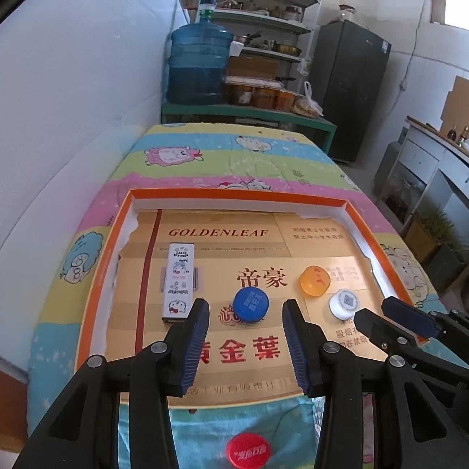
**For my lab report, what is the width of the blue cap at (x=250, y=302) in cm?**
About 3.0 cm.

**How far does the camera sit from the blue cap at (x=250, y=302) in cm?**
About 18.0 cm.

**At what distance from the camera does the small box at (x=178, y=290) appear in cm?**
About 17.9 cm.

